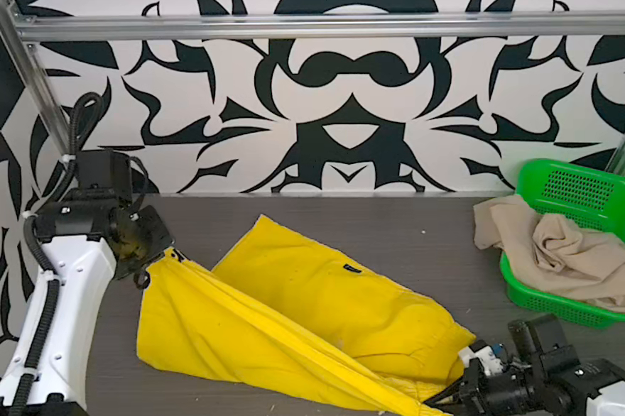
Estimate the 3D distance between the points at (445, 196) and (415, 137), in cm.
18.3
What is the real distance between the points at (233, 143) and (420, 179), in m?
0.441
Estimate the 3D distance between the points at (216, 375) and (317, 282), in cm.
27.8
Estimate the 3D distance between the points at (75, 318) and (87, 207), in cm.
13.3
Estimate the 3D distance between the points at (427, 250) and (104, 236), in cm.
73.1
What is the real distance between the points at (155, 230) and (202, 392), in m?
0.329
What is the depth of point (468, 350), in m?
0.837
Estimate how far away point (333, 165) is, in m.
1.242
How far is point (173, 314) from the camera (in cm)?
89.4
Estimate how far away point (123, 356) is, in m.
0.947
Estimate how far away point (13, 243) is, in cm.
98.4
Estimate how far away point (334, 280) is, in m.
1.093
